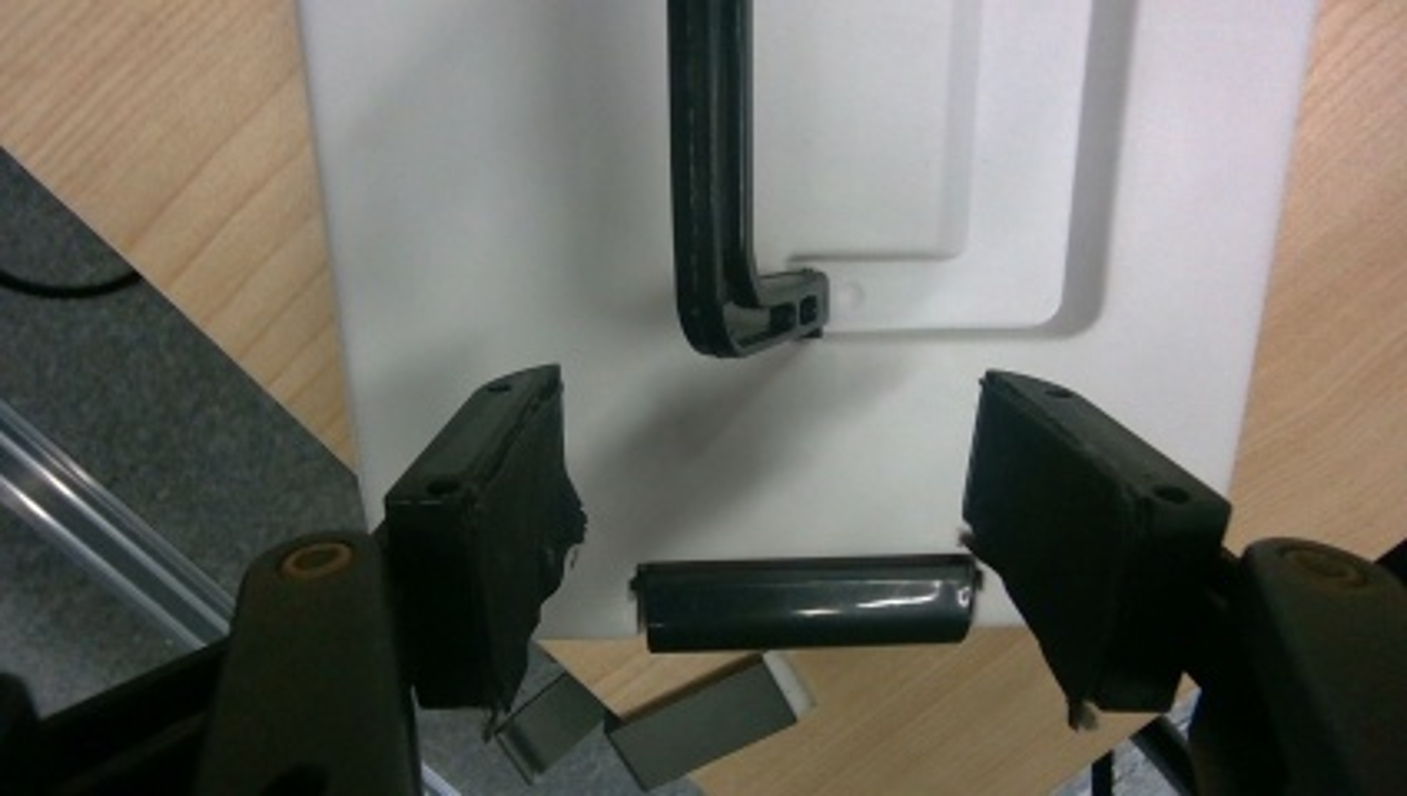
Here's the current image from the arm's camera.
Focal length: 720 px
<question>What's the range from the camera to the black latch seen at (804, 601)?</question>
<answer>I'd say 0.148 m.</answer>
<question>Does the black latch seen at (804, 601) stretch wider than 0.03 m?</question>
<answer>no</answer>
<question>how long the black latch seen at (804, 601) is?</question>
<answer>around 0.069 m</answer>
